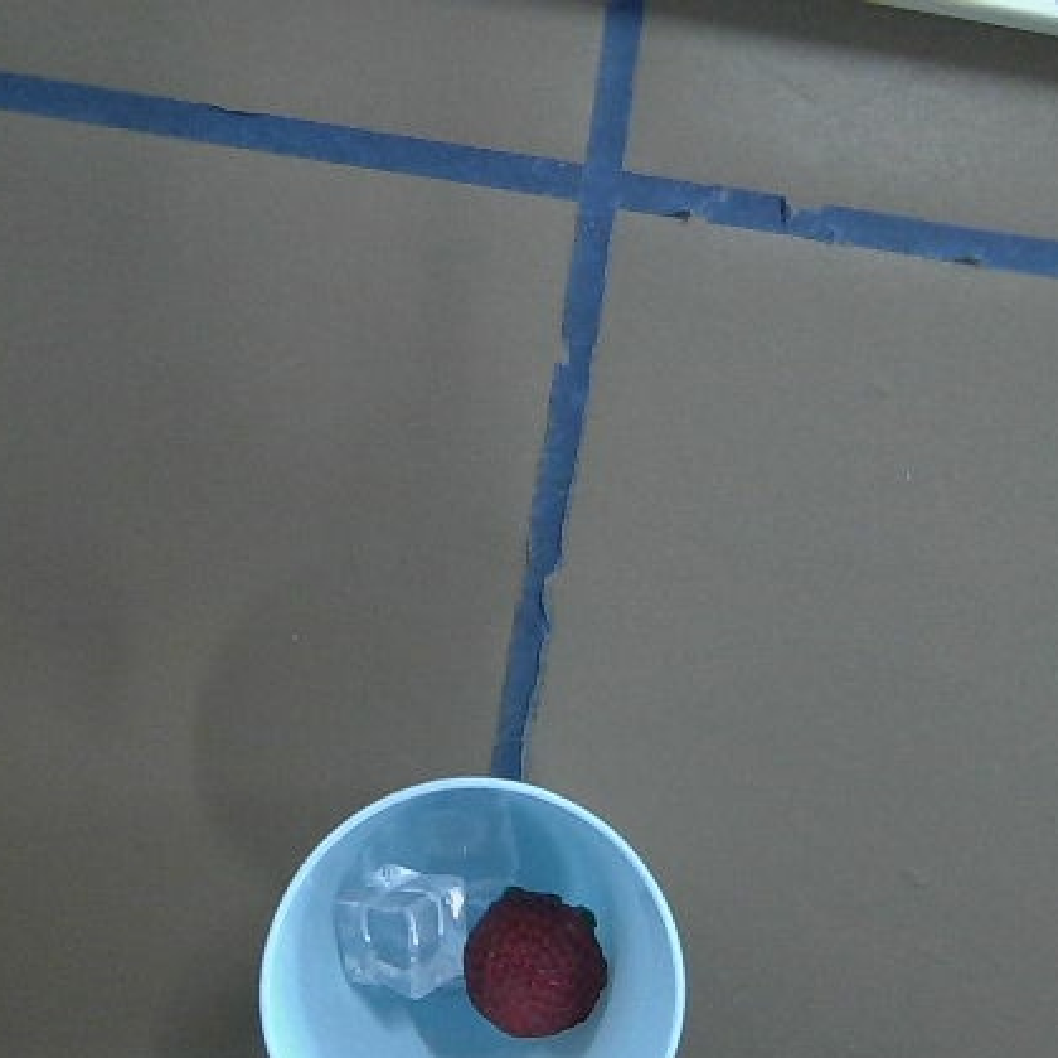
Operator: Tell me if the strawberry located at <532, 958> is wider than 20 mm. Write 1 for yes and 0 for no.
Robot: 1
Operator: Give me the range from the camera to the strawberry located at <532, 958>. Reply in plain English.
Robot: From the lens, the strawberry located at <532, 958> is about 25.6 cm away.
